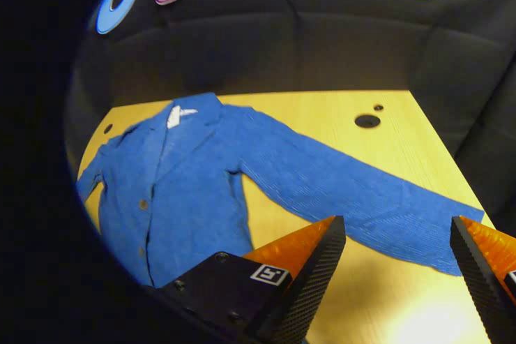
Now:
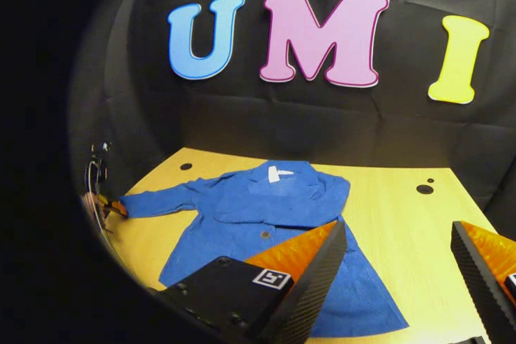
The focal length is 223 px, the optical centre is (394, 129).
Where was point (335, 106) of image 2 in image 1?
[235, 12]
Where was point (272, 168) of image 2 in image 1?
[175, 109]
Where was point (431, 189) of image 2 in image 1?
[377, 121]
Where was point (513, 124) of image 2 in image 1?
[498, 38]
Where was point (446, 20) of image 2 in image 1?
out of view
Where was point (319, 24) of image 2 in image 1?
out of view
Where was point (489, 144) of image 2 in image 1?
[464, 61]
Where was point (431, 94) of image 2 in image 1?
out of view
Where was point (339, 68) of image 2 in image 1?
out of view
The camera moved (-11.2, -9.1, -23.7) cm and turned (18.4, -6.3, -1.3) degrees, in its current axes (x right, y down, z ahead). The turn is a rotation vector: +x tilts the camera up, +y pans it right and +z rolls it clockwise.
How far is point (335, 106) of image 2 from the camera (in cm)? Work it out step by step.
In image 1: (235, 12)
Lens distortion: too large to triangulate
Depth ~ 67.2 cm
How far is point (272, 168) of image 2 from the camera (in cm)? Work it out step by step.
In image 1: (175, 109)
Lens distortion: too large to triangulate
Depth ~ 67.0 cm
